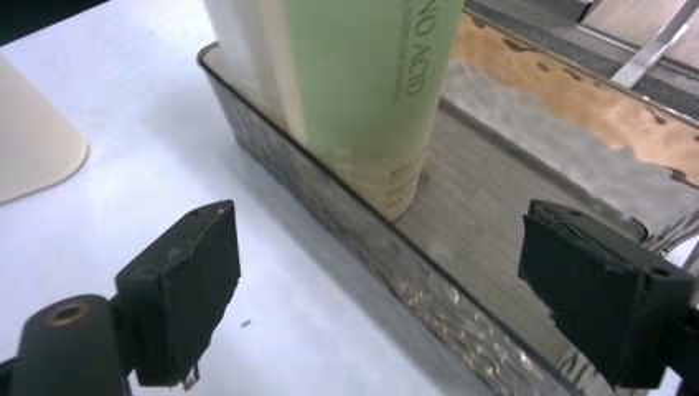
Measure how much further back the tray floor at <495, 215> is relative to the tray wall at <347, 223>. (Unit: millimetres) Roughly is fine.

44 millimeters.

camera to the surface at <581, 261> distance pls
(Unit: millimetres) Roughly is fine.

75 millimeters.

How far does the tray wall at <347, 223> sit from the tray floor at <495, 215>? (Unit: millimetres) Roughly is fine.

108 millimeters.

